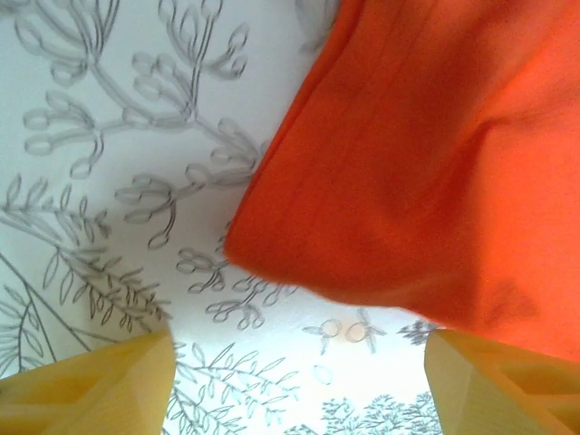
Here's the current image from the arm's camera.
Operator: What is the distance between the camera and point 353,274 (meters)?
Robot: Around 0.097 m.
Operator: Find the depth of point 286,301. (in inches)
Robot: That's 3.9 in.
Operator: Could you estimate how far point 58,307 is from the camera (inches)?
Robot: The depth is 3.4 in.
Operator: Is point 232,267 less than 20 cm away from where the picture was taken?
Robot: yes
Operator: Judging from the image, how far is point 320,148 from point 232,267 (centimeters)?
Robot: Roughly 3.9 cm.
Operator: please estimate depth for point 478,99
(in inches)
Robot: 3.5 in.
